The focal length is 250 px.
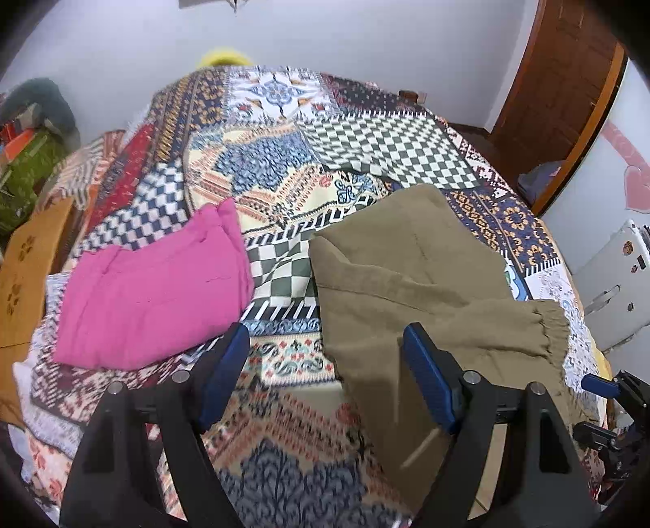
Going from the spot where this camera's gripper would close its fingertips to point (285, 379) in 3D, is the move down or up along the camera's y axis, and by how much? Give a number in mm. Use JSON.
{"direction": "down", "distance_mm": 42}

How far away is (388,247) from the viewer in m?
0.192

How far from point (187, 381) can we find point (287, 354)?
96 mm

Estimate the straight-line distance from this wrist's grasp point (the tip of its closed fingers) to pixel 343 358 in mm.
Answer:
30

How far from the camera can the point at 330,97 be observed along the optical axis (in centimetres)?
41.2

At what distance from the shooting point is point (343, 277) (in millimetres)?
166

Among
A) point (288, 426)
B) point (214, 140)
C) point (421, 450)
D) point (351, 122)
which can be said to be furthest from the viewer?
point (351, 122)

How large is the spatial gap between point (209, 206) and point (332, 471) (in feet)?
0.874

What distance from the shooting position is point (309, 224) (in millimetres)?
235

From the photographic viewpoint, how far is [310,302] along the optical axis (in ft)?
0.600

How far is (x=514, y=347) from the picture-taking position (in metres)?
0.121

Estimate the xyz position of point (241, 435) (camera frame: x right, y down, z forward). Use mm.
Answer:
(-52, 107, 120)

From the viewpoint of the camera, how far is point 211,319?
0.162 metres

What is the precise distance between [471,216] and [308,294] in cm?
24.7

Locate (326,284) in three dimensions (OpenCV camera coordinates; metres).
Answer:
(0.001, 0.015, 0.169)

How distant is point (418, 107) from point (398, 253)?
0.411m

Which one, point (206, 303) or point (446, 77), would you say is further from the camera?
point (446, 77)

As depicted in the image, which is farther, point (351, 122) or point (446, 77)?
point (446, 77)

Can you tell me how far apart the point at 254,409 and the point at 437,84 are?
1940mm

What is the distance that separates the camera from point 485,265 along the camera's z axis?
0.629ft

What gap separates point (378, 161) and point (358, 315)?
231 millimetres

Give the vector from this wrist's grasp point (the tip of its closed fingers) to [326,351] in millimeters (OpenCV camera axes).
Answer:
(0, 24, 26)

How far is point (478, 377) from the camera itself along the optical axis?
2.66 inches

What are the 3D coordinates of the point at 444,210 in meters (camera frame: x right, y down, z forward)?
(0.117, -0.051, 0.223)

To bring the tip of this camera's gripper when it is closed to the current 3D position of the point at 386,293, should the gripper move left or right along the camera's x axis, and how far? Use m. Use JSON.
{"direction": "right", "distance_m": 0.040}

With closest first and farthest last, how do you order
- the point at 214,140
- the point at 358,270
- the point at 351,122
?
the point at 358,270
the point at 214,140
the point at 351,122

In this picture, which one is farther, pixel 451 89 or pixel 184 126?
pixel 451 89
